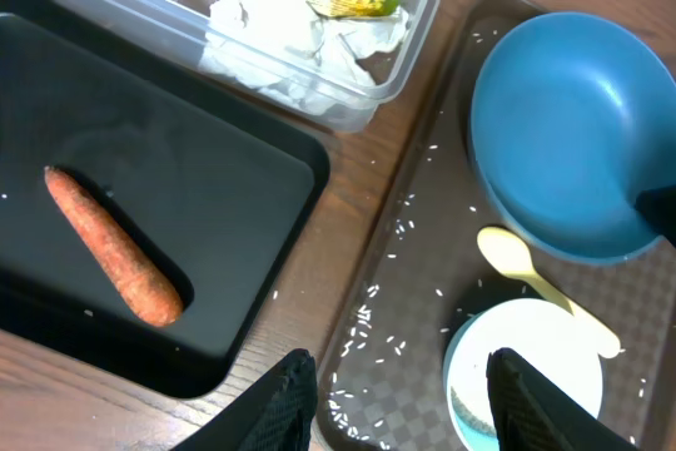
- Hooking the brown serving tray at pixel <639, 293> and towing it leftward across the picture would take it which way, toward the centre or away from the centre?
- Toward the centre.
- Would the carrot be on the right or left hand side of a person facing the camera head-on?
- Right.
